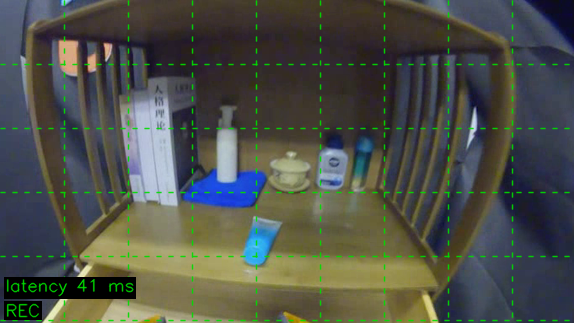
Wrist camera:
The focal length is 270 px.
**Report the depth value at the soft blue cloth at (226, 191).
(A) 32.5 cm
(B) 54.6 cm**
B

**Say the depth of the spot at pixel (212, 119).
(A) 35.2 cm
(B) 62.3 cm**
B

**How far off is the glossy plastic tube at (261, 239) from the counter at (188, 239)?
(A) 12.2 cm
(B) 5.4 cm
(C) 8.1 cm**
A

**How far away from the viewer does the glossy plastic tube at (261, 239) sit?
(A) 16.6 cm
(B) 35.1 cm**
B

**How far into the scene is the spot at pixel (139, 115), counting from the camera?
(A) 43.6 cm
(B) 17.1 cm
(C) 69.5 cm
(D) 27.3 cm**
A

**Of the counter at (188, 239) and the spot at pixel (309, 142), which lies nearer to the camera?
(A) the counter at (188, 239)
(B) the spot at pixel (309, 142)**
A

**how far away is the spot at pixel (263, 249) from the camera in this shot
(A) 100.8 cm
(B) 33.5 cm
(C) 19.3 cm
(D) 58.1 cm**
B

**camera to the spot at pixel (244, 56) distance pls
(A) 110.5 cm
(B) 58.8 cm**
B

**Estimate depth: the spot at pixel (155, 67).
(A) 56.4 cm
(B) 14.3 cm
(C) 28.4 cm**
A

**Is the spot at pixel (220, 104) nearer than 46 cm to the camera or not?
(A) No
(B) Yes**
A

